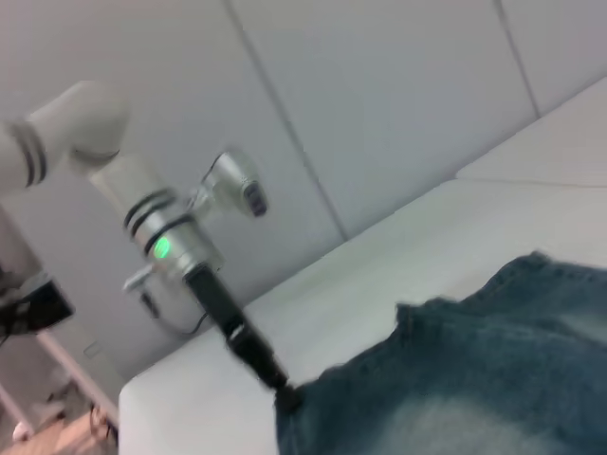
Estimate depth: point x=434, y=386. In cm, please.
45.4 centimetres.
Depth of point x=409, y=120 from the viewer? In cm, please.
91.5 centimetres.
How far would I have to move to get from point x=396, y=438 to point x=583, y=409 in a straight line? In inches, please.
roughly 5.2 inches
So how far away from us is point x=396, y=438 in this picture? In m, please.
I'd say 0.422 metres.
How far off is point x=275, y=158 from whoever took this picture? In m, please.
It's roughly 0.857 metres from the lens.
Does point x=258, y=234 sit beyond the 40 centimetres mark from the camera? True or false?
true
